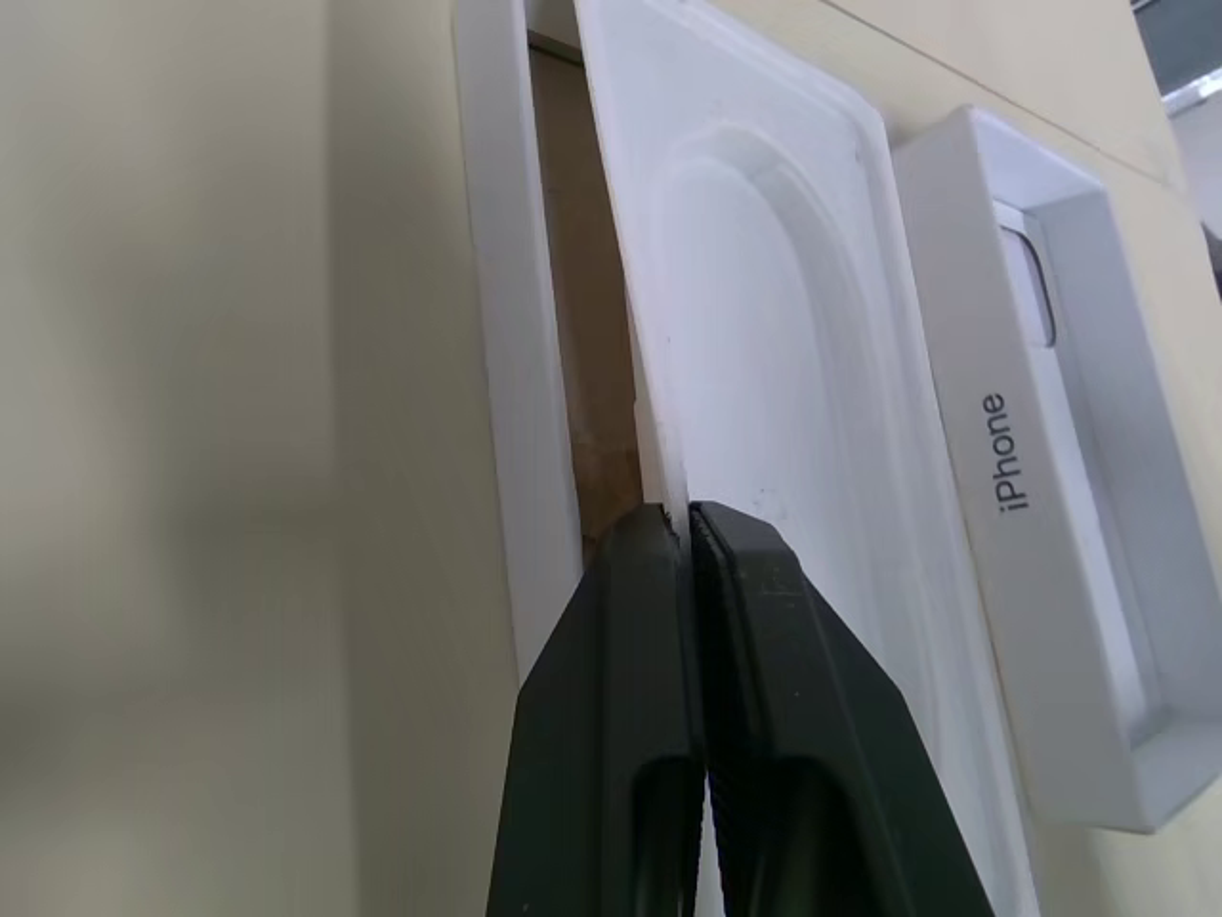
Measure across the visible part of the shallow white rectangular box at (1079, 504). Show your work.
Physical span ≈ 18.2 cm
Endpoints: (992, 116), (1153, 828)
Apparent span = √((1153 - 992)² + (828 - 116)²) = 730 px
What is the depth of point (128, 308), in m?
0.092
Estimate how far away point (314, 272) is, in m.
0.108
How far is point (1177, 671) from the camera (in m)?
0.258
